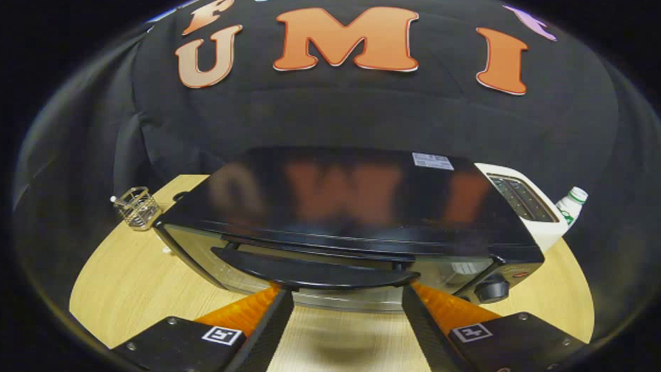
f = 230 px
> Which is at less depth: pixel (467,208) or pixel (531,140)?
pixel (467,208)
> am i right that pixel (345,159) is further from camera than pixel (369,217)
yes
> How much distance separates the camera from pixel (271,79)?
20.6 inches
